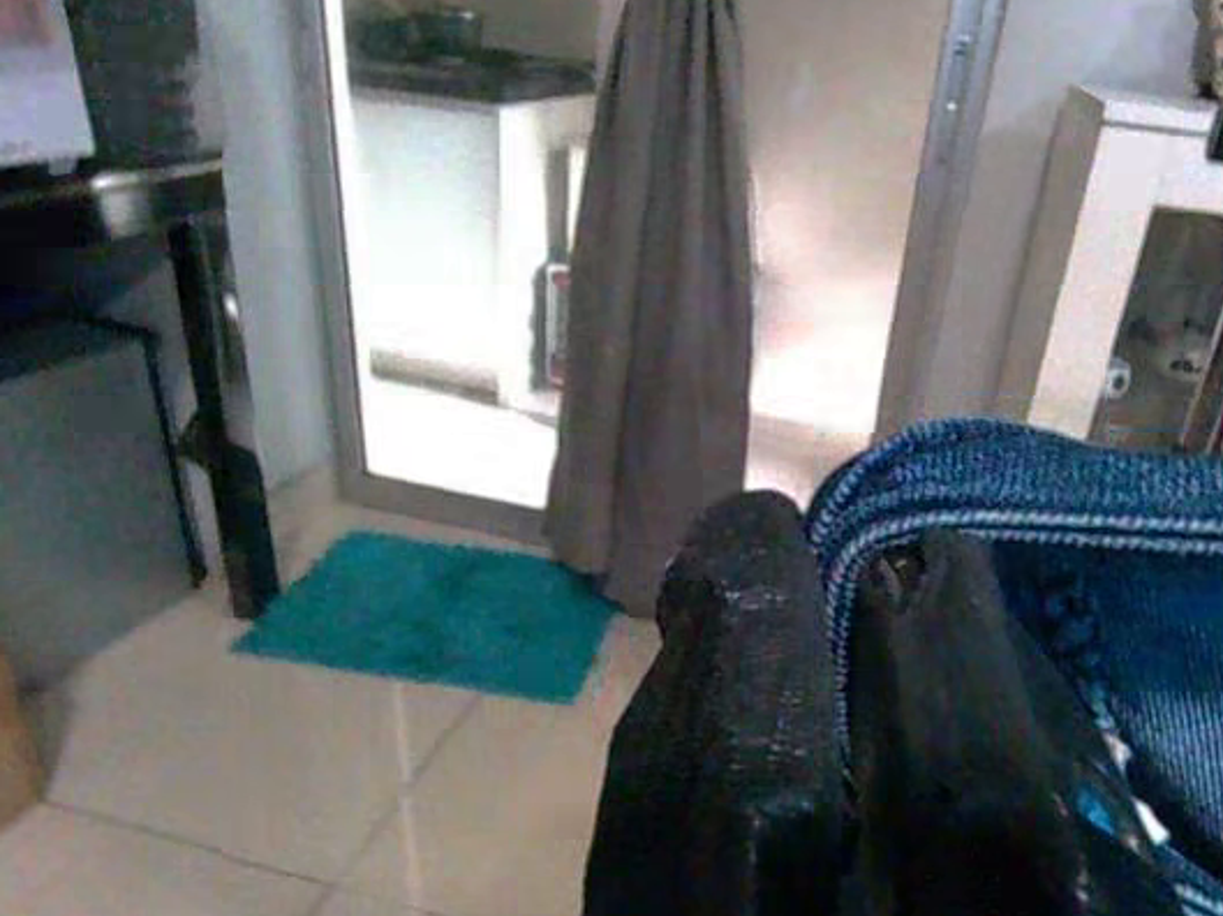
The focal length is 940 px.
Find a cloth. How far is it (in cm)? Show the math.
Pixel: (655, 410)
Opposite edges: (575, 254), (750, 272)
Apparent span = sqrt((750 - 575)^2 + (272 - 254)^2) = 176 px
Actual span ≈ 22.4 cm
Depth = focal length * actual span / apparent span = 940 * 22.4 / 176 = 119.6 cm
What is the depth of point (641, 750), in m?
0.07
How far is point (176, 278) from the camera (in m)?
1.14
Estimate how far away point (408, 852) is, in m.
1.03
